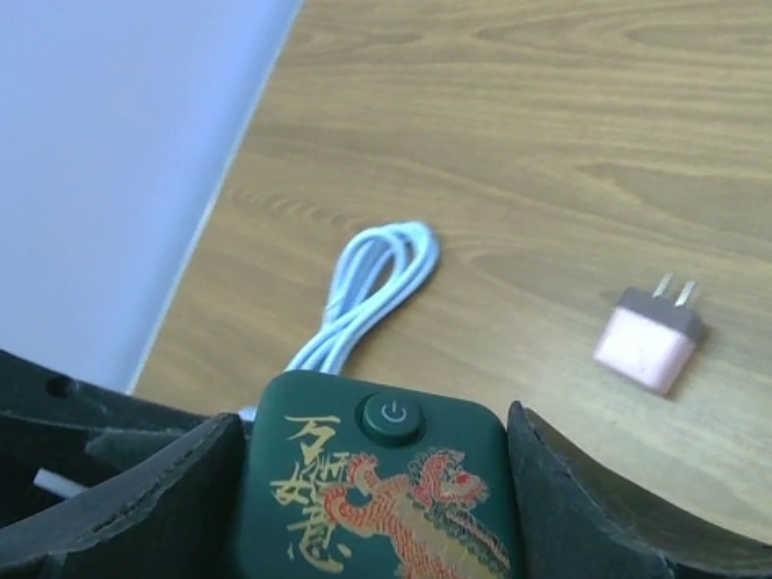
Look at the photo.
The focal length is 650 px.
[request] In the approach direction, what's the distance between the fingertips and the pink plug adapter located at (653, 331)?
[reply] around 13.5cm
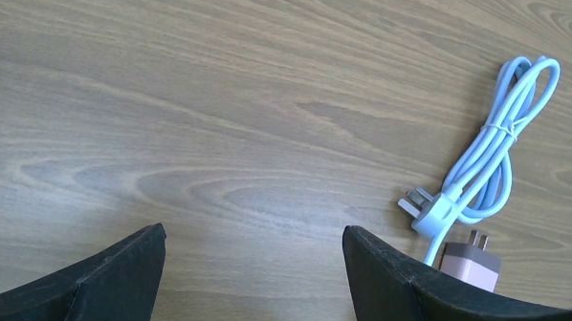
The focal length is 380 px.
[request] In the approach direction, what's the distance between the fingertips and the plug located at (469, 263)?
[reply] around 6.1cm
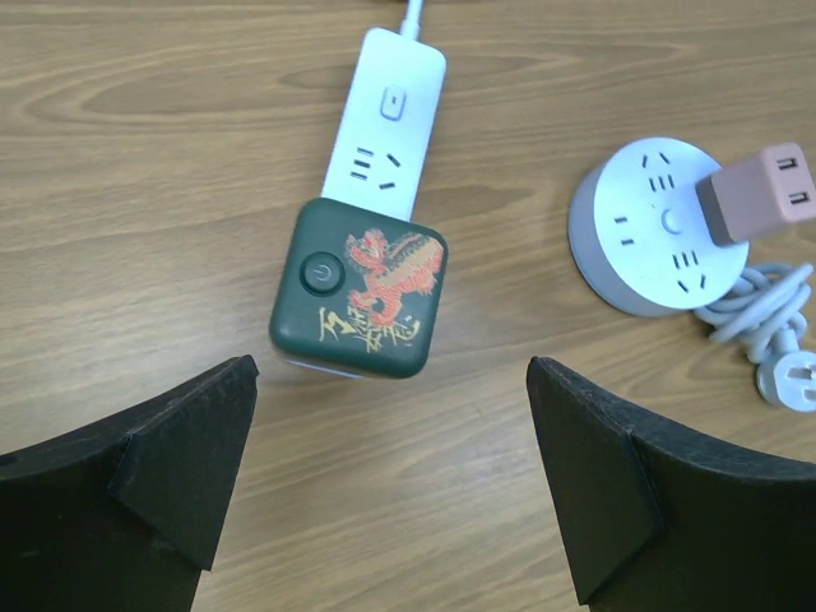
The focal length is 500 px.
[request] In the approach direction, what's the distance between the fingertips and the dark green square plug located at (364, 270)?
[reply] around 3.9cm
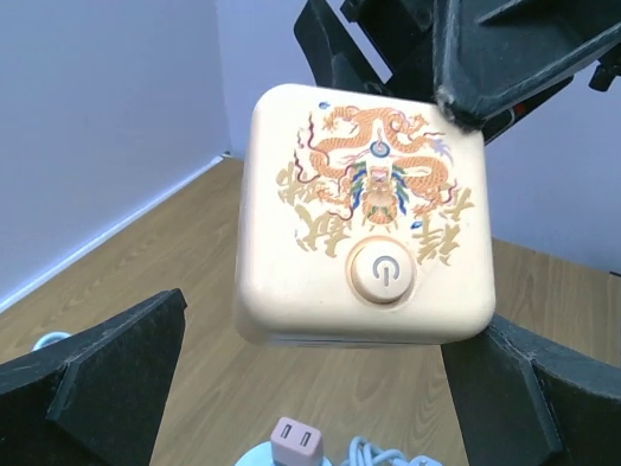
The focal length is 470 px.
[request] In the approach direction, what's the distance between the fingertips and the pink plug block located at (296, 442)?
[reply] around 3.4cm
